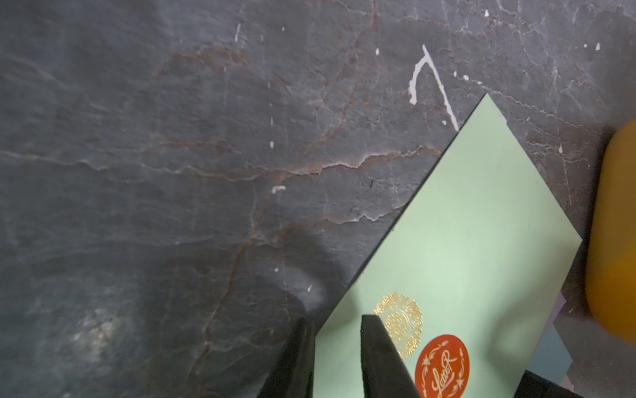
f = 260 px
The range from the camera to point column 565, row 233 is 6 in.
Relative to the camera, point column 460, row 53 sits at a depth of 5 in.
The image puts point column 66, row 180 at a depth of 3 in.
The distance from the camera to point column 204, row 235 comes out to 3 in.
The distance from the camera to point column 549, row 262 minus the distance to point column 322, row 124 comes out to 2 in.
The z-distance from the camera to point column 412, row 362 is 4 in.
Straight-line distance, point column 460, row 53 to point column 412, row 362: 5 in.
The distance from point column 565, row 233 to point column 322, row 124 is 7 in.
